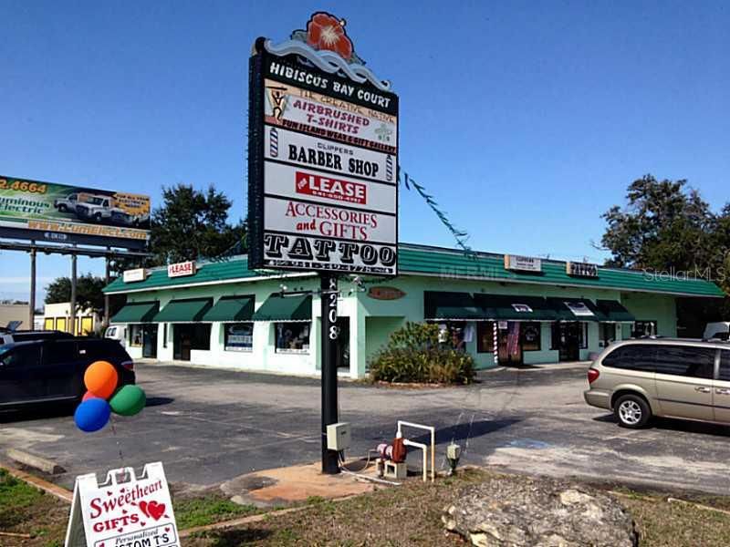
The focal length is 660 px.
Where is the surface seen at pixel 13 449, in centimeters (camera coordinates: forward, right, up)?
(1026, -546, -274)

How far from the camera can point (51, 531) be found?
6.12 metres

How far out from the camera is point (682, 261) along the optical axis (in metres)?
51.6

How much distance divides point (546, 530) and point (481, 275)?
74.1 ft

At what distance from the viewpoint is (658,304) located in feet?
139

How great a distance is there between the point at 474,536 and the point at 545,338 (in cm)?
2764

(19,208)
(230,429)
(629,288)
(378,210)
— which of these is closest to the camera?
(378,210)

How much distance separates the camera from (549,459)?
9.71 metres

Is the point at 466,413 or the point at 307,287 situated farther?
the point at 307,287

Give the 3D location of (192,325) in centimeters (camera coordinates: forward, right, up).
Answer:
(3425, -892, -267)

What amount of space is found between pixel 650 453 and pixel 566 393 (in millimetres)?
8751

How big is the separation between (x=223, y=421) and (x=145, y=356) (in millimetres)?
26648

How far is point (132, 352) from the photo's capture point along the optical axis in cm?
3938

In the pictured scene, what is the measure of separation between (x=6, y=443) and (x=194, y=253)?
2084 inches

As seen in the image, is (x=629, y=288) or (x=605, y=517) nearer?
(x=605, y=517)

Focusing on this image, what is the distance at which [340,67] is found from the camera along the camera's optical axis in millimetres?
9156

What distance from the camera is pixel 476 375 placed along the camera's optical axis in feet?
80.9

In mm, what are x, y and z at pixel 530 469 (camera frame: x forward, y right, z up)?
(8953, 2245, -2666)

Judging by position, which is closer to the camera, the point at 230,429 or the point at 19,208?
the point at 230,429

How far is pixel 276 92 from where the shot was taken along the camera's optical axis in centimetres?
844

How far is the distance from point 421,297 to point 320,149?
17544 millimetres

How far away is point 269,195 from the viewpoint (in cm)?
829

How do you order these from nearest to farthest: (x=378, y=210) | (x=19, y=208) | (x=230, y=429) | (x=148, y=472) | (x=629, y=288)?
1. (x=148, y=472)
2. (x=378, y=210)
3. (x=230, y=429)
4. (x=629, y=288)
5. (x=19, y=208)
